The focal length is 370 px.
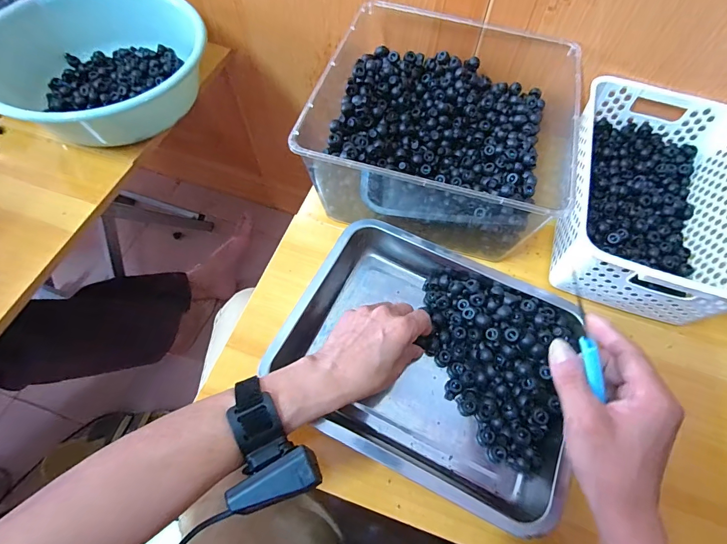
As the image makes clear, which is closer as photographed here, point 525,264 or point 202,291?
point 525,264

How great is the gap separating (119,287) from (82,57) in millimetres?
415

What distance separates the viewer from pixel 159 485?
0.27 m

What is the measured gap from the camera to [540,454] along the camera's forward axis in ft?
1.19

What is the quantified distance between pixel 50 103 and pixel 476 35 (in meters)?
0.65

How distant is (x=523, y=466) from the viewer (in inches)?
14.46

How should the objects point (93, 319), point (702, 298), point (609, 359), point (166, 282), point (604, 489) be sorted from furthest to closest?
point (166, 282), point (93, 319), point (702, 298), point (609, 359), point (604, 489)

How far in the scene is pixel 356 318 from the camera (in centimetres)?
36.9

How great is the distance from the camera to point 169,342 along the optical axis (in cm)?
80.6

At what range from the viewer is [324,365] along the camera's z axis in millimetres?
339

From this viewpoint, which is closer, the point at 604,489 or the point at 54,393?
the point at 604,489

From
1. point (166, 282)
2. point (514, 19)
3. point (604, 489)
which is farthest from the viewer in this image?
point (166, 282)

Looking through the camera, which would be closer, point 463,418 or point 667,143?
point 463,418

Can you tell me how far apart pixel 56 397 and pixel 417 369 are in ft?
3.08

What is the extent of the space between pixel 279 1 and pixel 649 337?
0.72m

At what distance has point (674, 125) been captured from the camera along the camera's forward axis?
0.51 metres

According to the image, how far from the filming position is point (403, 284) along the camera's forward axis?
47.3 centimetres

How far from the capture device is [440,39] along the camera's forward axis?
1.783ft

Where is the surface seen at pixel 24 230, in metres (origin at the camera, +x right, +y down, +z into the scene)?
(-0.441, -0.053, 0.503)

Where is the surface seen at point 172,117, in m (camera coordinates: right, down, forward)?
(-0.285, -0.232, 0.572)

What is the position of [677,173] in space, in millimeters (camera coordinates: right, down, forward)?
(454, -142, 515)

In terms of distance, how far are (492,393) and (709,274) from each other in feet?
1.03

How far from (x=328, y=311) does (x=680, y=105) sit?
0.55 metres
